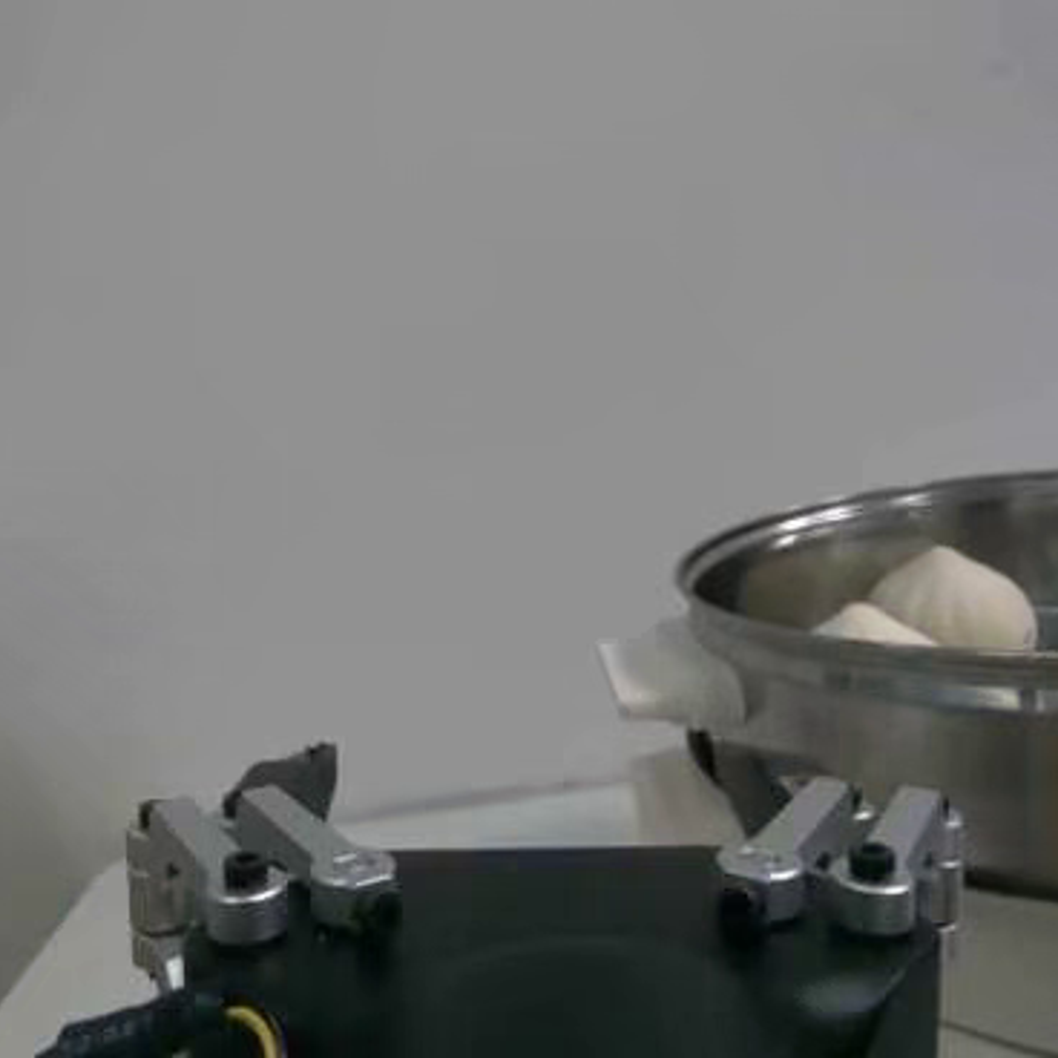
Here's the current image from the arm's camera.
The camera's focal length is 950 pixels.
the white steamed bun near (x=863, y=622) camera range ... 37.7 centimeters.
